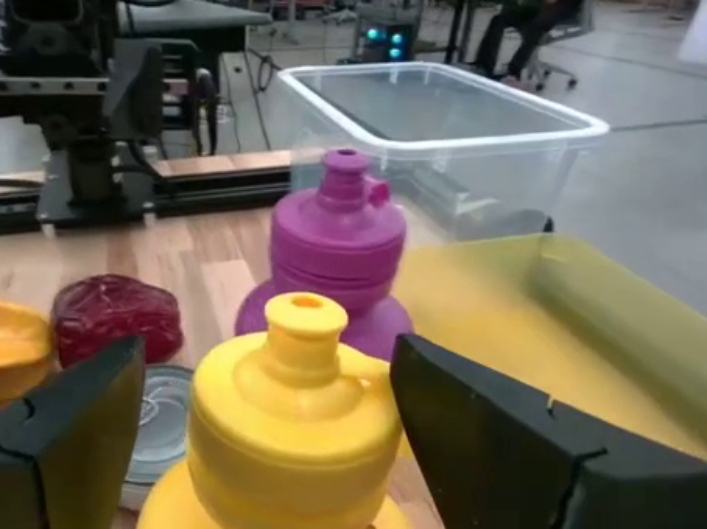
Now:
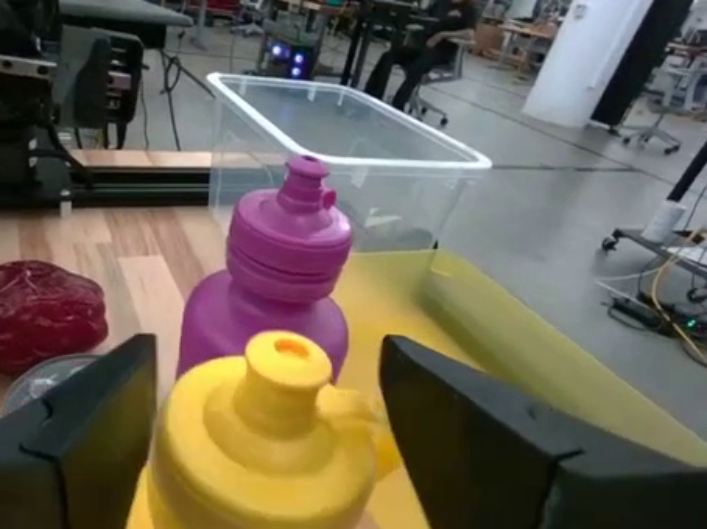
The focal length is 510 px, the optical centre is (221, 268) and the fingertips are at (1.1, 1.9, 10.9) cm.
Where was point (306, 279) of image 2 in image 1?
[352, 283]
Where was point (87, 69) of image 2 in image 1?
[140, 79]
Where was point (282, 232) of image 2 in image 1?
[321, 235]
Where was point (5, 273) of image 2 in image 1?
[84, 288]
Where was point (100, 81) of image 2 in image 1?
[155, 90]
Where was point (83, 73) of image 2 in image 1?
[135, 84]
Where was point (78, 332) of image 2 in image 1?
[153, 342]
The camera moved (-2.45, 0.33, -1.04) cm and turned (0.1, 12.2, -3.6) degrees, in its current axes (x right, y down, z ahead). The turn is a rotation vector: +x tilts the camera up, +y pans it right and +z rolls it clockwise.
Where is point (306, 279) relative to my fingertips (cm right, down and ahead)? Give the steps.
In image 1: (352, 283)
Lens distortion: small
Corrected for the turn = (352, 283) rotated by (-0.1, -12.2, 3.6) degrees = (240, 288)
Disparity in x = 240 - 306 = -66 px
Pixels from centre = 240 - 221 = 19 px
Depth = (focal length * move right - pixels from centre * move ahead) / disparity = (510 * (-2.45) - 19 * (-1.04)) / (-66) = (-1249.5 - (-19.76)) / (-66) = -1229.74 / (-66) = 18.6 cm
Right of the camera = (x - centre x) * depth / focal length = (306 - 221) * 18.6 / 510 = 3.1 cm
Down from the camera = (y - centre y) * depth / focal length = (279 - 268) * 18.6 / 510 = 0.4 cm
From the fingertips = (right, down, depth) - fingertips = (3.1, 0.4, 18.6) - (1.1, 1.9, 10.9) = (2.0, -1.5, 7.7) cm
Is that point where the fingertips would close? no
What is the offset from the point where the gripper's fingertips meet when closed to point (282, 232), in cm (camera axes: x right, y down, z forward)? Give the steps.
In image 1: (321, 235)
Lens distortion: small
Corrected for the turn = (321, 235) rotated by (-0.1, -12.2, 3.6) degrees = (213, 239)
Disparity in x = 213 - 282 = -69 px
Pixels from centre = 213 - 221 = -8 px
Depth = (focal length * move right - pixels from centre * move ahead) / disparity = (510 * (-2.45) - (-8) * (-1.04)) / (-69) = (-1249.5 - 8.32) / (-69) = -1257.82 / (-69) = 18.2 cm
Right of the camera = (x - centre x) * depth / focal length = (282 - 221) * 18.2 / 510 = 2.2 cm
Down from the camera = (y - centre y) * depth / focal length = (232 - 268) * 18.2 / 510 = -1.3 cm
From the fingertips = (right, down, depth) - fingertips = (2.2, -1.3, 18.2) - (1.1, 1.9, 10.9) = (1.1, -3.2, 7.3) cm
Is that point where the fingertips would close? no
